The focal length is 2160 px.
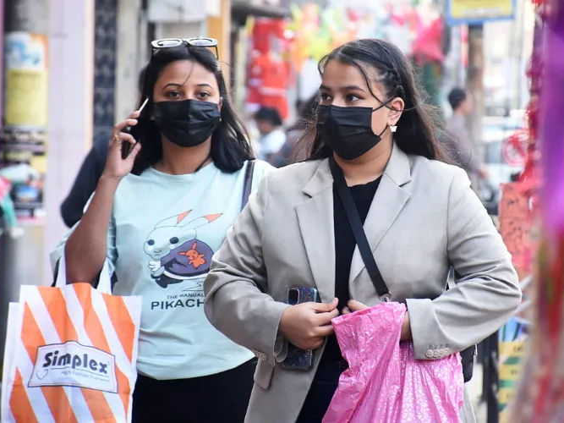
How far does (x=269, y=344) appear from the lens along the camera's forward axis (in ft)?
19.7

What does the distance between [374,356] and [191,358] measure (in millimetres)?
1646

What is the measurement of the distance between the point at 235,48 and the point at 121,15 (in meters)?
22.1

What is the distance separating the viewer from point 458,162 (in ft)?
27.7

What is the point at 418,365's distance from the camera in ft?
19.1

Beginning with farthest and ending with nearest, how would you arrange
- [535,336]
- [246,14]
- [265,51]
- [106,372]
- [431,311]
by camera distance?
1. [265,51]
2. [246,14]
3. [106,372]
4. [431,311]
5. [535,336]

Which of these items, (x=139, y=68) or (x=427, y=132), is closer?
(x=427, y=132)

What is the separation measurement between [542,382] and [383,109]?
342 cm

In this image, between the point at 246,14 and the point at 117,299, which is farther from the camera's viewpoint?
the point at 246,14

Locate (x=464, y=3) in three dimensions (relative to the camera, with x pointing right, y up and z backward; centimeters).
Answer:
(186, 212, -2206)

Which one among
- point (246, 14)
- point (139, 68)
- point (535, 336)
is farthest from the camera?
point (246, 14)

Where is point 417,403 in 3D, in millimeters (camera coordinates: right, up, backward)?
(357, -506, -5707)

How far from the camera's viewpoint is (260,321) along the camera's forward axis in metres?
6.03

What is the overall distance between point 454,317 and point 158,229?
188 centimetres

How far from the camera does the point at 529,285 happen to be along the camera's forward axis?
10.7 metres

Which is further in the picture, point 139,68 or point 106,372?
point 139,68

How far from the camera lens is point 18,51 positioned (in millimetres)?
16299

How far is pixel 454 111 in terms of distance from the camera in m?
23.9

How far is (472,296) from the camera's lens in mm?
5906

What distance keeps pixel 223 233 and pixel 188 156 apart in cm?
56

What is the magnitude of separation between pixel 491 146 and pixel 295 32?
36.8 ft

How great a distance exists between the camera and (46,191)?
16814 mm

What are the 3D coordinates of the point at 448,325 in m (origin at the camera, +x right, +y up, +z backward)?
(0.45, -0.31, -5.86)
